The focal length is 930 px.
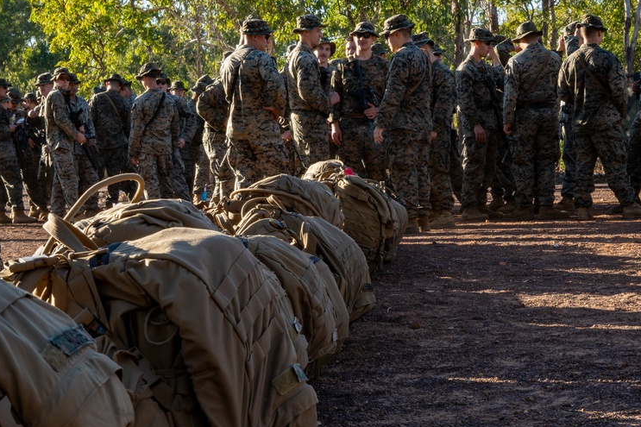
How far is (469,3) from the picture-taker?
24.0m

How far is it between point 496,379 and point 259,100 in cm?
503

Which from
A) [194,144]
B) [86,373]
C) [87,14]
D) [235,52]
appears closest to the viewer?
[86,373]

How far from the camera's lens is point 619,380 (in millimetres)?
4580

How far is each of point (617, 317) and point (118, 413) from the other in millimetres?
4613

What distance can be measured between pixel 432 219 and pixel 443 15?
25.5m

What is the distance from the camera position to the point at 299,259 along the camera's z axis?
392cm

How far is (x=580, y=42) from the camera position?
13.4 metres

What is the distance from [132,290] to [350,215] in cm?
457

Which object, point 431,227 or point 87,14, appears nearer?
point 431,227

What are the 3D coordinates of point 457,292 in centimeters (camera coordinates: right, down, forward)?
(105, 61, 708)

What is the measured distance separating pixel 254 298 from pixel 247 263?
0.38 feet

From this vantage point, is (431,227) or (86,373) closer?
(86,373)

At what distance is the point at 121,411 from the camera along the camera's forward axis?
80.0 inches

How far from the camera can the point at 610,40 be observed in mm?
31999

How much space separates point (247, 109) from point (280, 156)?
561 millimetres

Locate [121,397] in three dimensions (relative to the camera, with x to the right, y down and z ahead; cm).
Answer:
(-44, 41, 207)

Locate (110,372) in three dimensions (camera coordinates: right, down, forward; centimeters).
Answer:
(-47, 35, 207)

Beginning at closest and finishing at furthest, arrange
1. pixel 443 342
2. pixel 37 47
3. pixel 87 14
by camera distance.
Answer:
pixel 443 342, pixel 87 14, pixel 37 47

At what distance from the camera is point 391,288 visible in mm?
7287

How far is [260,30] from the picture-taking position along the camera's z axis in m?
8.96

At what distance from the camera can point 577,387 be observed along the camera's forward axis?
4.51 metres

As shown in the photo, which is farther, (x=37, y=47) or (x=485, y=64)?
(x=37, y=47)
